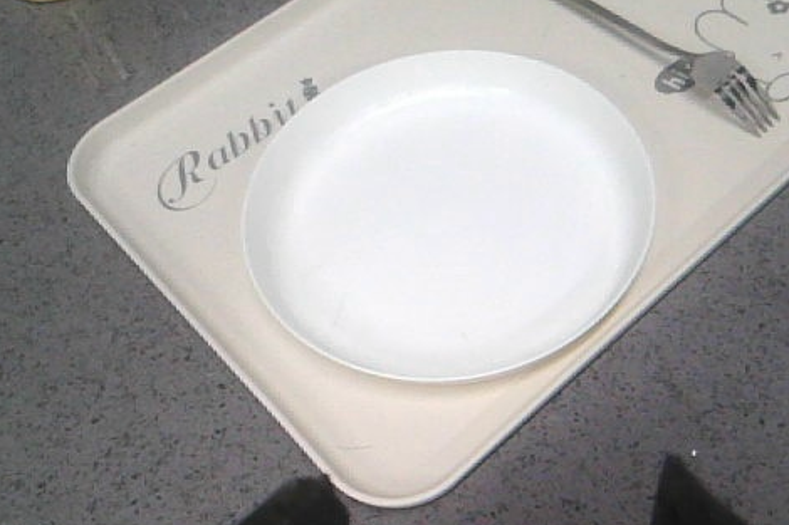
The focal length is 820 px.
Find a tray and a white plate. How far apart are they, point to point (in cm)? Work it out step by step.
Tray: at (161, 171), depth ≈ 41.2 cm
White plate: at (449, 213), depth ≈ 38.4 cm
Offset across the image ≈ 14.7 cm
Depth offset = 41.2 − 38.4 = 2.8 cm
Straight-line distance = √(offset across the image² + depth offset²) = √(14.7² + 2.8²) = 15.0 cm
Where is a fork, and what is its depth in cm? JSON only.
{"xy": [717, 74], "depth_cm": 41.6}
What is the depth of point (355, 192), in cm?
39.5
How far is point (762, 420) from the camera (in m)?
0.330
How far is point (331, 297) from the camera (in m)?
0.367
